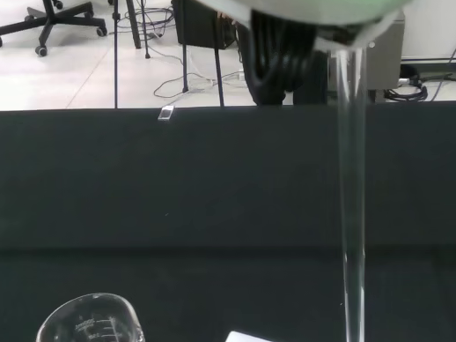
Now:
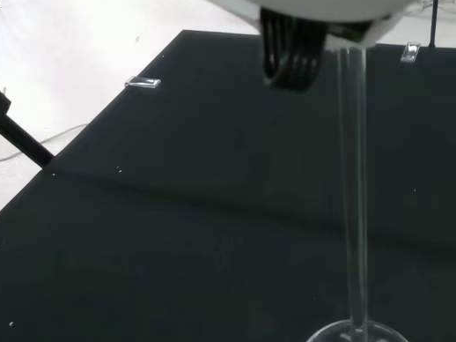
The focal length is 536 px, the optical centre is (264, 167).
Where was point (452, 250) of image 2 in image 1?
[192, 252]
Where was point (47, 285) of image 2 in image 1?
out of view
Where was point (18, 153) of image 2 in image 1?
out of view
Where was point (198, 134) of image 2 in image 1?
out of view
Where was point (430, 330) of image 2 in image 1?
[172, 311]
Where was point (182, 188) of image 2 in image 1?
out of view
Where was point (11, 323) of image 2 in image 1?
out of view
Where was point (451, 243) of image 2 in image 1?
[191, 247]
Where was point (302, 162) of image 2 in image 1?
[71, 208]
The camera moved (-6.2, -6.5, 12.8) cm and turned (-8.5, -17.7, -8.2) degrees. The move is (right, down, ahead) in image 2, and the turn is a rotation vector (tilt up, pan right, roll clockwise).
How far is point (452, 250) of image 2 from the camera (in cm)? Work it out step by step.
In image 1: (192, 252)
Lens distortion: small
With the camera's turn undone = (192, 252) rotated by (8.5, 17.7, 8.2) degrees = (353, 172)
Disparity in x = 353 - 452 = -99 px
Pixels from centre = 353 - 264 = 89 px
Depth = (focal length · move right - pixels from centre · move ahead) / disparity = (536 · (-6.2) - 89 · 12.8) / (-99) = (-3323.2 - 1139.2) / (-99) = -4462.4 / (-99) = 45.1 cm
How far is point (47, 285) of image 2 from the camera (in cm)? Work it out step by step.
In image 1: out of view, so can't triangulate
Estimated depth ≈ 47.5 cm
